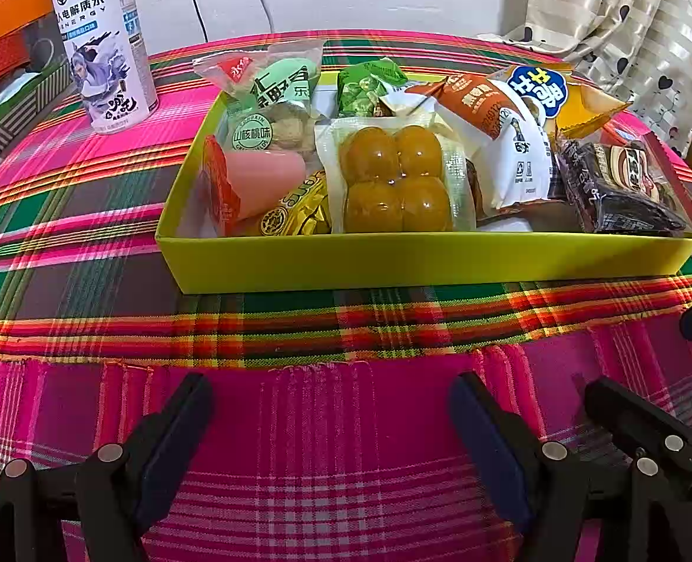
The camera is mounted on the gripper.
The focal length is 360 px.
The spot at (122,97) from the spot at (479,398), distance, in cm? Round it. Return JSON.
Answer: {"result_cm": 30}
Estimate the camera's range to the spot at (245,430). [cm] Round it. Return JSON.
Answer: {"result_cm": 11}
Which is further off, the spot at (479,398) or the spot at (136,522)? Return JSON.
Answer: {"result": "spot at (479,398)"}
